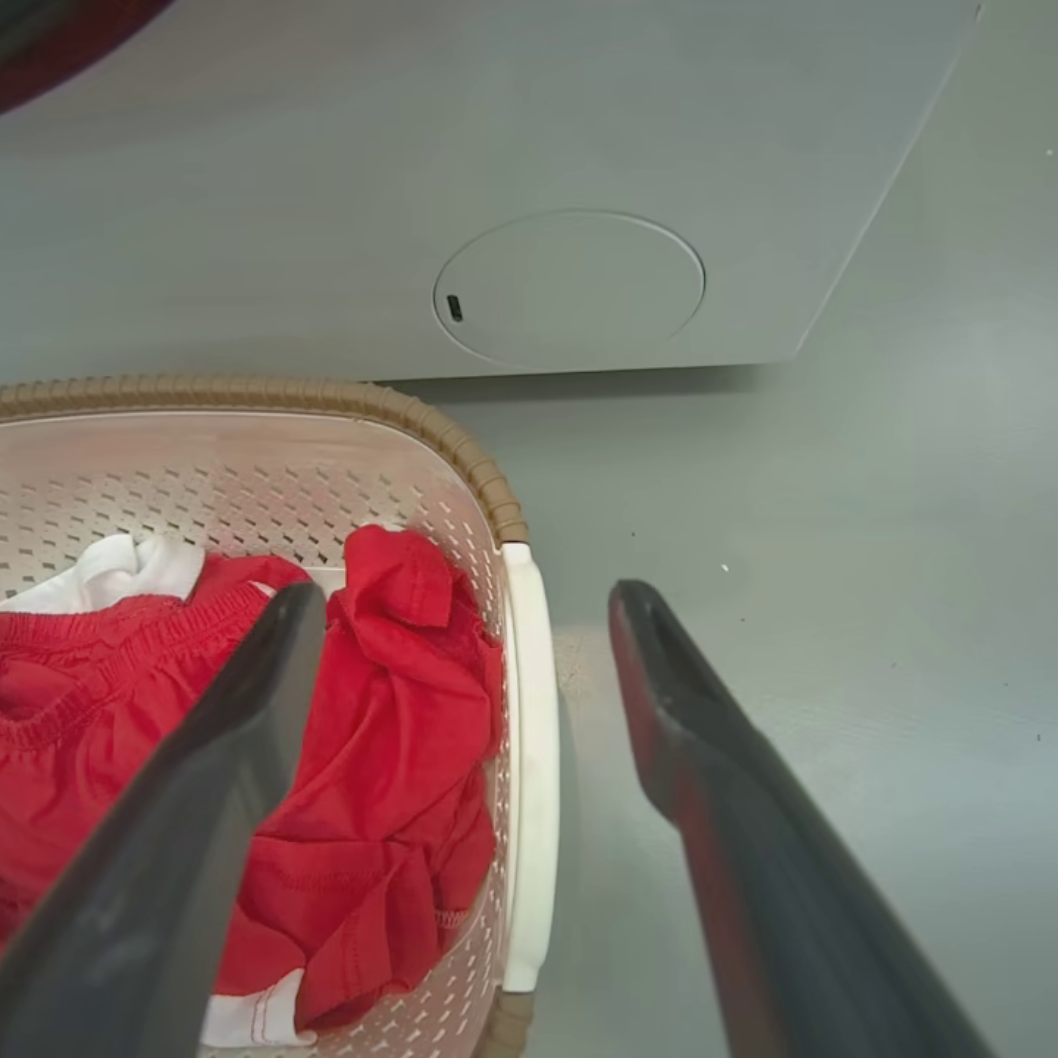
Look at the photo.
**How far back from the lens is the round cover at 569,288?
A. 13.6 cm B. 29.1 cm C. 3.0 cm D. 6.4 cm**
B.

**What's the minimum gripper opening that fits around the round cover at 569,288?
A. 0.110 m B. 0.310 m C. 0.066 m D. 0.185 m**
A.

